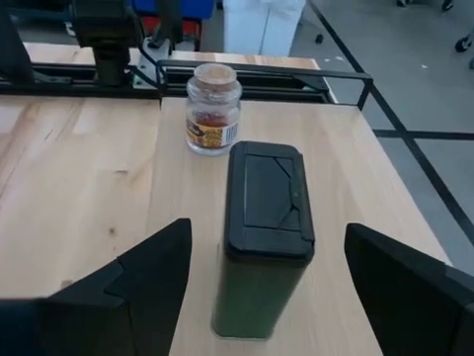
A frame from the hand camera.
the cork-topped jar is the destination; in depth from the camera, the black-lidded green tin at <269, 230> goes farther
Considering only the image's vertical axis, the way the black-lidded green tin at <269, 230> lies from the cork-topped jar is down.
As seen in the photo, from the gripper the cork-topped jar is off to the left.
